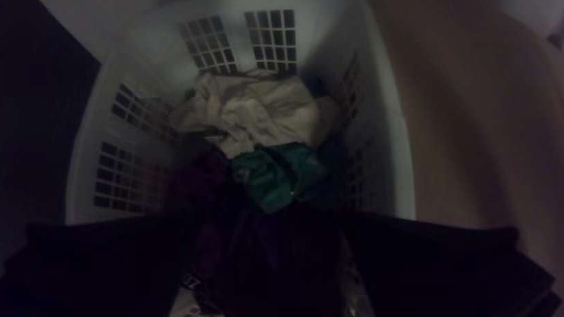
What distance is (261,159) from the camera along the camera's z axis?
0.366 m

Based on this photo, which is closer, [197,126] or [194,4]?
[194,4]

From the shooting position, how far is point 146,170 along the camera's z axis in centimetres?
39.3

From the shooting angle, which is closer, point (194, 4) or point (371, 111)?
point (371, 111)

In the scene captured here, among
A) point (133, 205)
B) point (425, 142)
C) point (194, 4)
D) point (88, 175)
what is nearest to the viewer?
point (425, 142)

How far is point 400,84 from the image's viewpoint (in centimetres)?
24.3

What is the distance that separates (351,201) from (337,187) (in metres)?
0.037

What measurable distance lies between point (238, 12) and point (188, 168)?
11.42 inches

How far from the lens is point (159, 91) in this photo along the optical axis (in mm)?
419

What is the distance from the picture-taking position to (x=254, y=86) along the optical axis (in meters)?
0.407

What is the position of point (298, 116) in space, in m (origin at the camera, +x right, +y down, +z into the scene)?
(0.026, -0.065, 0.362)

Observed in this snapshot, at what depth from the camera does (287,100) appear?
0.382m

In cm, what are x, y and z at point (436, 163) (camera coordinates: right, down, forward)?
(16.6, 0.6, 21.6)

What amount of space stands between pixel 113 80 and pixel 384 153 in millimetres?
401

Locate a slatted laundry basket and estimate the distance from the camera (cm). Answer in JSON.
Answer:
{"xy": [396, 137], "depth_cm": 21.1}

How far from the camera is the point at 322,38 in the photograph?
0.358 meters

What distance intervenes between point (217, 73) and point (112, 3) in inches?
21.18

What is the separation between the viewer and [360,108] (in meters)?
0.285
